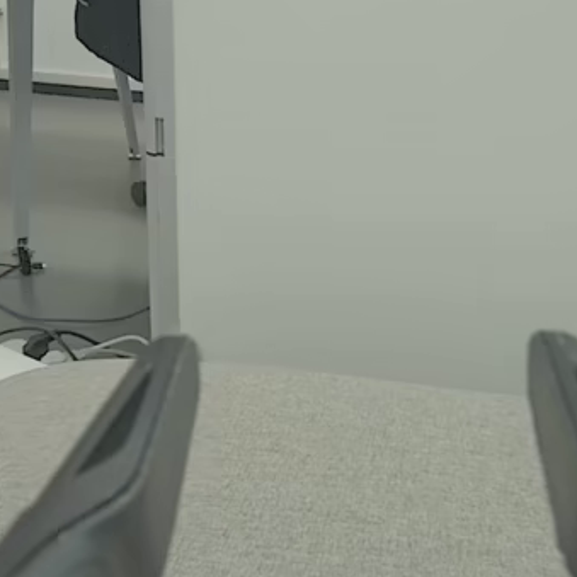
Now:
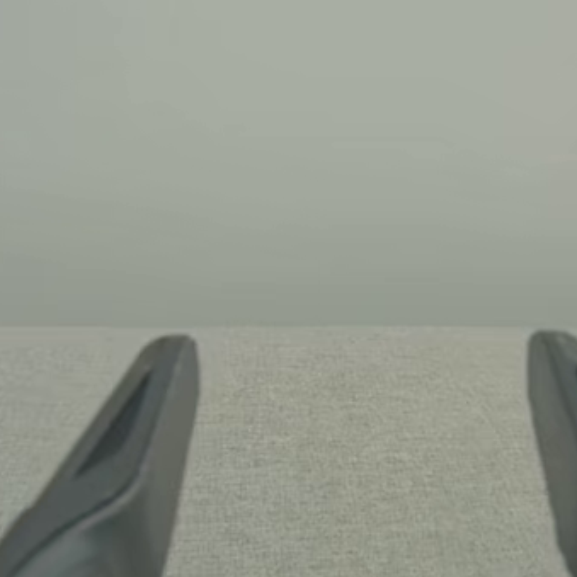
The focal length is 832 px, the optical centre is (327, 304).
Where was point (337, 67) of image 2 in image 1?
out of view
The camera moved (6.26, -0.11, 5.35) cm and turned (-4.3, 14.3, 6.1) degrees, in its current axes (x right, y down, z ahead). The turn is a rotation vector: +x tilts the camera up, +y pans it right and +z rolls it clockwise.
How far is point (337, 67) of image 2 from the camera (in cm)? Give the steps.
Same point in image 1: out of view, so can't triangulate
Depth ≈ 58.4 cm
